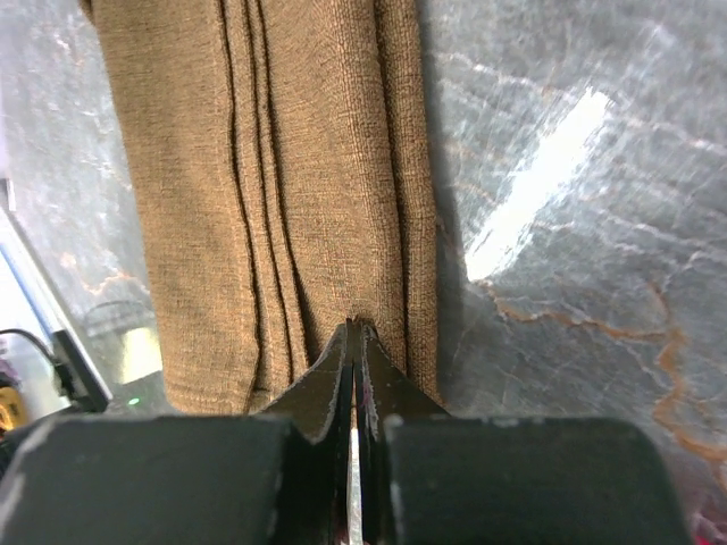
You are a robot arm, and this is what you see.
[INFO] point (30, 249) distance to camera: 44 centimetres
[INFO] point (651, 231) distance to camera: 9 centimetres
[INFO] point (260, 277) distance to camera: 17 centimetres
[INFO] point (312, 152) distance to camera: 14 centimetres
